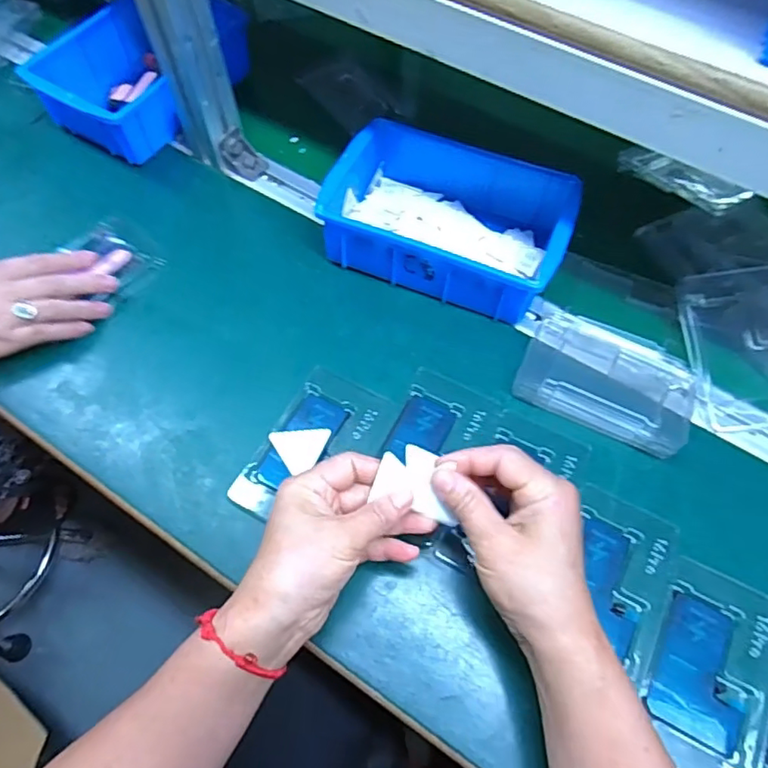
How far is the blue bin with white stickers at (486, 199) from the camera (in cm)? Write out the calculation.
Edge pixels: (320, 185), (564, 257)
Actual size: about 22.5 cm
Size in the image = sqrt((564 - 320)^2 + (257 - 185)^2) = 254 px
Focal length: about 570 px
Depth = focal length * actual size / size in the image = 570 * 22.5 / 254 = 50.5 cm
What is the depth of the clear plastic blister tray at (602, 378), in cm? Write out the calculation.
Edge pixels: (516, 327), (693, 403)
Actual size: about 15.2 cm
Size in the image = sqrt((693 - 516)^2 + (403 - 327)^2) = 193 px
Depth = focal length * actual size / size in the image = 570 * 15.2 / 193 = 44.9 cm
